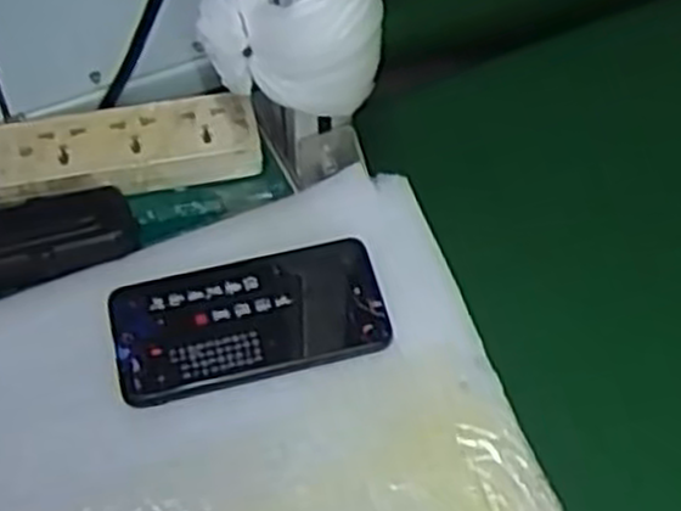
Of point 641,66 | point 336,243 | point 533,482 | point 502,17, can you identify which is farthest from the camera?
point 502,17

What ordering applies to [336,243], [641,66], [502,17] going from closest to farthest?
[336,243], [641,66], [502,17]

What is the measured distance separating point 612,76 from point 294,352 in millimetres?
335

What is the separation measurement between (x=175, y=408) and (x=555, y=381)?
352 millimetres

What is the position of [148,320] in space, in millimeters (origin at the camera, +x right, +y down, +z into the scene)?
(-111, 38, 560)

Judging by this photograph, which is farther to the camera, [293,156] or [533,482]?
[293,156]

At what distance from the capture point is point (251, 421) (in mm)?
546

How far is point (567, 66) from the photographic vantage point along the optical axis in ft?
2.335

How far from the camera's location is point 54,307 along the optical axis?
577mm

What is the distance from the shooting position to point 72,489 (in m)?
0.527

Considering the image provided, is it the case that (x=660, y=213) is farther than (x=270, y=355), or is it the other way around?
(x=660, y=213)

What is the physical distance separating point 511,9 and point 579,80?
10.7 centimetres

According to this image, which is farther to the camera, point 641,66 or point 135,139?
point 641,66

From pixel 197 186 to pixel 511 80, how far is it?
9.82 inches

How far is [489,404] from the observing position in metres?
0.541

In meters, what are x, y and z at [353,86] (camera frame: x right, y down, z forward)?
(0.007, -0.095, 0.539)

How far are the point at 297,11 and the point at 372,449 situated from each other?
24.1 cm

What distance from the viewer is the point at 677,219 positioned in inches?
28.42

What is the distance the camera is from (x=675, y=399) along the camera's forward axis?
0.750 m

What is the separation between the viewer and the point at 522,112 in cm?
72.5

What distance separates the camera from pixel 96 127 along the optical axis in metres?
0.622

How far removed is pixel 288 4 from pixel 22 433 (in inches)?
10.98

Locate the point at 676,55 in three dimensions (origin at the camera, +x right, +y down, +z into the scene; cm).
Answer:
(24.9, -14.8, 70.5)
